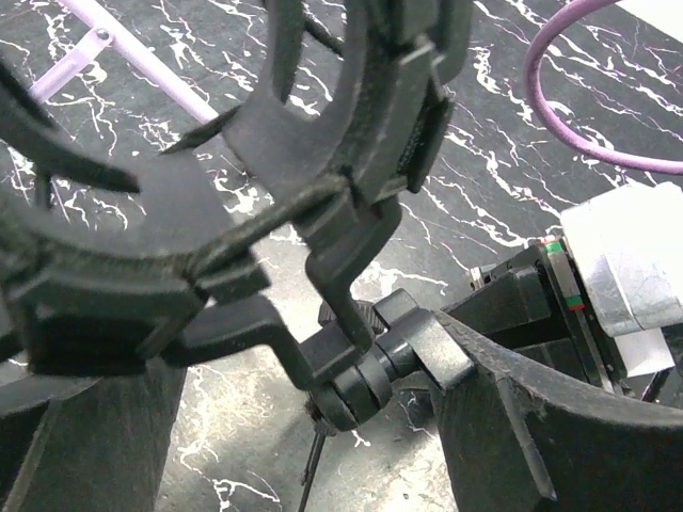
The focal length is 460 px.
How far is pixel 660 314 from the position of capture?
0.438 feet

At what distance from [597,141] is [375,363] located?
0.454m

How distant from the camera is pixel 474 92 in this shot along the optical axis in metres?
0.469

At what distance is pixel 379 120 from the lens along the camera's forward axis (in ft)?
0.200

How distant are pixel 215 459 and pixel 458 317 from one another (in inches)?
6.84

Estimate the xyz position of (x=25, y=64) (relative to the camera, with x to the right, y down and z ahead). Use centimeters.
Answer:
(-28.6, -17.3, 39.6)

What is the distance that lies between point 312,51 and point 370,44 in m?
0.441

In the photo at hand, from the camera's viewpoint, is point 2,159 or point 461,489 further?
point 2,159

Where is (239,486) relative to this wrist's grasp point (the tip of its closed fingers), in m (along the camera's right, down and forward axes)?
(-0.050, 0.121, 0.125)

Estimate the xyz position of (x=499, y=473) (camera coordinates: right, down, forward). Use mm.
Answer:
(31, 42, 91)

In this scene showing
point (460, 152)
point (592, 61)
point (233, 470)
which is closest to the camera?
point (233, 470)

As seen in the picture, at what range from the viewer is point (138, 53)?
0.887 ft

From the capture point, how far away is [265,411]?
0.973 feet

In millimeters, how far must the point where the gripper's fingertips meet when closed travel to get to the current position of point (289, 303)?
187

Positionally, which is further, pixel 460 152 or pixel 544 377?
pixel 460 152

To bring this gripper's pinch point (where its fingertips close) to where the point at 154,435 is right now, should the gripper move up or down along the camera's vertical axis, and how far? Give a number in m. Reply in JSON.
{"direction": "down", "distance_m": 0.026}

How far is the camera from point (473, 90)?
46.9cm

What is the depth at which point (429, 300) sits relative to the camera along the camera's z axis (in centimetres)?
35.4

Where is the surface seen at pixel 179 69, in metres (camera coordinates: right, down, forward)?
(-0.151, -0.174, 0.421)

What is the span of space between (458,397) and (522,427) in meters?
0.033

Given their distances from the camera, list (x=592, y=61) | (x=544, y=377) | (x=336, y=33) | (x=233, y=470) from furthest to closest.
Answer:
(x=592, y=61), (x=336, y=33), (x=233, y=470), (x=544, y=377)

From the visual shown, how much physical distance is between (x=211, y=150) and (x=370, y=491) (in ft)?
0.934

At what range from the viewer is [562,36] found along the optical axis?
53.4cm

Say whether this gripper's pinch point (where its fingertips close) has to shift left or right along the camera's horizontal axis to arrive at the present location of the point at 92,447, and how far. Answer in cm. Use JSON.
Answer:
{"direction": "left", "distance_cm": 3.4}

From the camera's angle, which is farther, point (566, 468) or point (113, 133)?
point (113, 133)

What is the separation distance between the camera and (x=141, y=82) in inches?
16.01

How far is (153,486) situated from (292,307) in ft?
0.718
